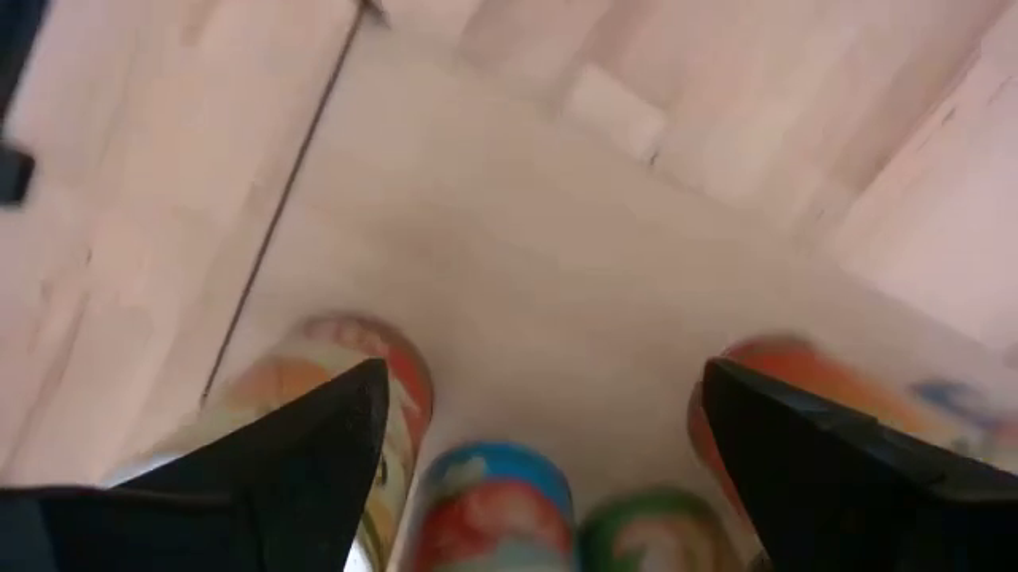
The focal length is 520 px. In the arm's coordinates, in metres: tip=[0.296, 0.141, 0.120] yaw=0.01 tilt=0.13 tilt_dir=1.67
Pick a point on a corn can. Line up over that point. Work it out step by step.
Corn can: at (334, 340)
Where the gripper would land: (535, 282)
Gap right in the picture ~ -0.074 m
Gap up in the picture ~ -0.019 m
Picture right, in the arm's axes = (cos(yaw), sin(yaw)) = (cos(0.01), sin(0.01)) = (1.000, 0.010)
Picture up, in the arm's axes = (-sin(yaw), cos(yaw)) = (-0.010, 1.000)
Move = gap right * picture right + gap up * picture up = -0.074 * (1.000, 0.010) + (-0.019) * (-0.010, 1.000) = (-0.074, -0.020) m
Target = tip + move = (0.296, 0.141) + (-0.074, -0.020) = (0.222, 0.121) m
Distance to move = sqrt((-0.074)**2 + (-0.020)**2) = 0.077 m
Lined up already (within 0.02 m)? 0.077 >= 0.02, so no
